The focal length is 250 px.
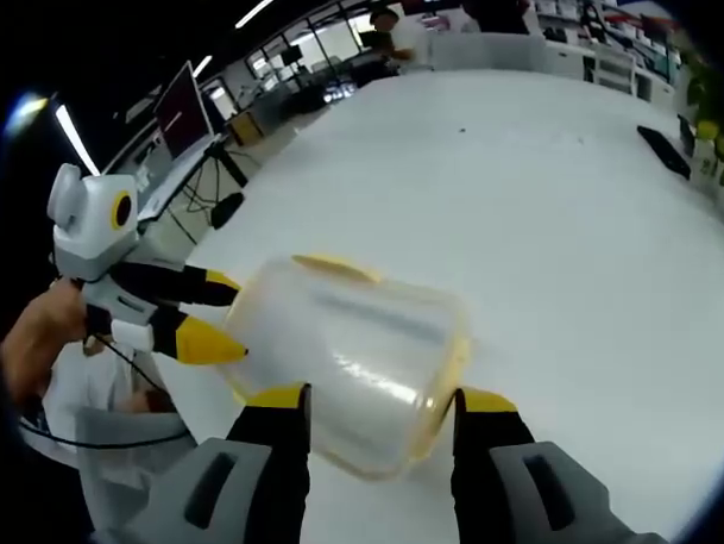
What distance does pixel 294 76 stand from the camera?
151.80 inches

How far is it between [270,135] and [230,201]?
449.4 cm

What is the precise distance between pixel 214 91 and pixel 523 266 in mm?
6334

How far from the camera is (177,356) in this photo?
12.0cm

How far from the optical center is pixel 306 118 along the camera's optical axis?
3.692 m

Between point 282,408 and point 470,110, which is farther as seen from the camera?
point 470,110

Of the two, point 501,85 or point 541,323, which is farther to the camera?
point 501,85

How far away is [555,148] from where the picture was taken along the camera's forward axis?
10.08 inches

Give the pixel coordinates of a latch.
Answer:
(337, 268)

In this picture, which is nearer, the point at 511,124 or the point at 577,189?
the point at 577,189

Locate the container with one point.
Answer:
[354,345]

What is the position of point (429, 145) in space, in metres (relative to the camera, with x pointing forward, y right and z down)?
(0.355, 0.105, -0.201)

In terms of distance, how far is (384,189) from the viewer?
1.059 feet

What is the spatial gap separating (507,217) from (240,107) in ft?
19.275

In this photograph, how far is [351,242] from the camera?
0.939ft

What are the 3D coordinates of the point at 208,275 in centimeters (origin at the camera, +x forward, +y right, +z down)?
(18.6, -13.0, 0.2)

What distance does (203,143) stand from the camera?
49.8 cm

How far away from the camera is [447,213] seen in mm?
257

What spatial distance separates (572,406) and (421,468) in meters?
0.118
